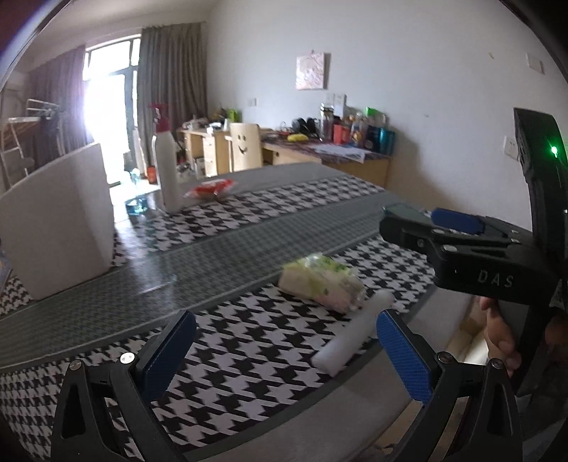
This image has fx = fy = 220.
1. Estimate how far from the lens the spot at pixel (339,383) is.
13.9cm.
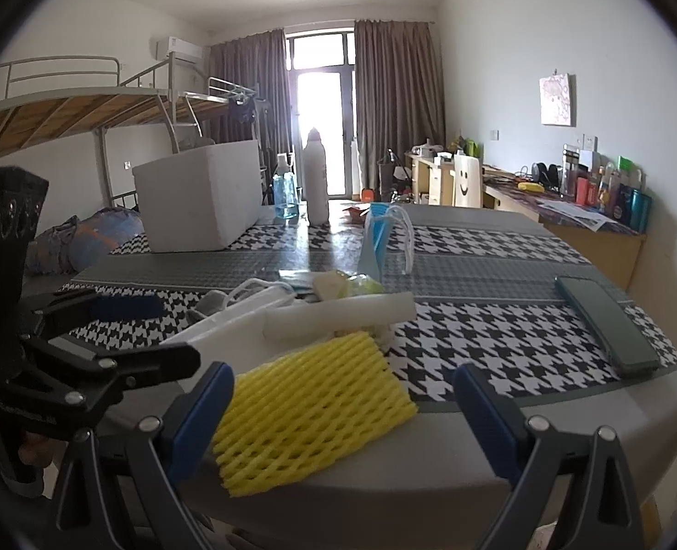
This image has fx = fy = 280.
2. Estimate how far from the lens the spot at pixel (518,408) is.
6.8cm.
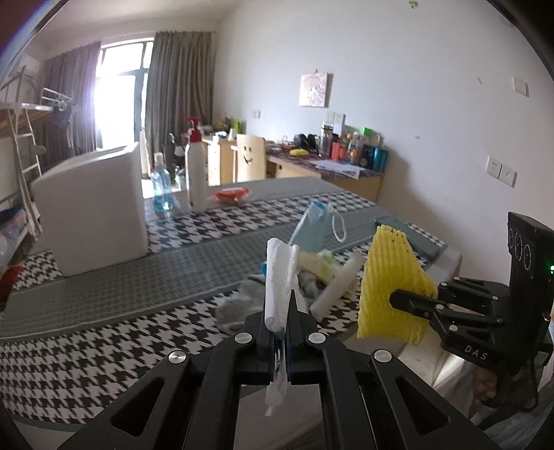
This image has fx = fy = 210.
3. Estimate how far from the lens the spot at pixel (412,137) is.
92.5cm.
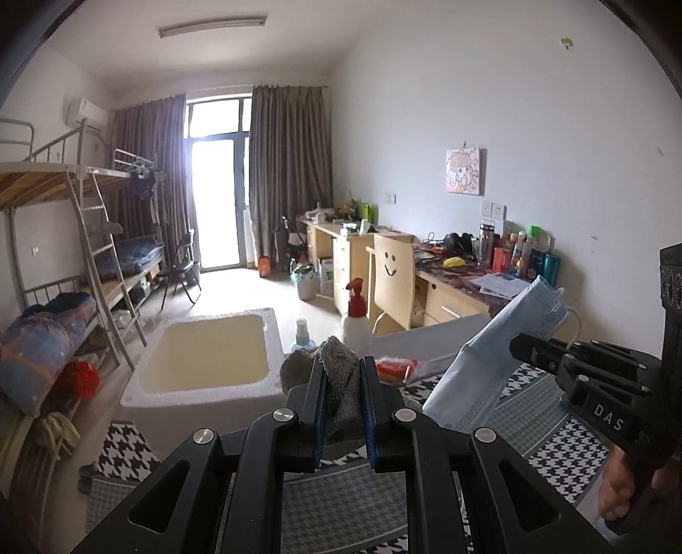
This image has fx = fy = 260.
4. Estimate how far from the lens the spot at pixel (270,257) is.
345.4cm.
